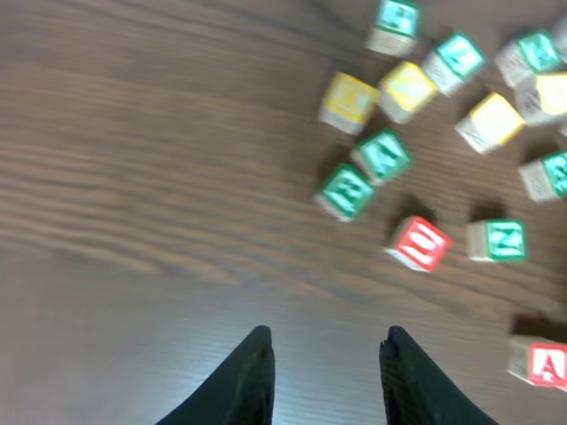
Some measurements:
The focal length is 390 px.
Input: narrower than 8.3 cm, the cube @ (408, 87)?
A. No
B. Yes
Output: B. Yes
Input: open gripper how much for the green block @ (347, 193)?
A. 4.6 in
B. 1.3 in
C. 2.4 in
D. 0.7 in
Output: B. 1.3 in
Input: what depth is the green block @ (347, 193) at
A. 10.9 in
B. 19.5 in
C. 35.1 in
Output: A. 10.9 in
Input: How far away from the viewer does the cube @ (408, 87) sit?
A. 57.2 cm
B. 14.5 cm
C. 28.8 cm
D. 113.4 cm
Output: C. 28.8 cm
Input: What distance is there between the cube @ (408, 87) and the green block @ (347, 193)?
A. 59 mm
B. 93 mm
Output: B. 93 mm
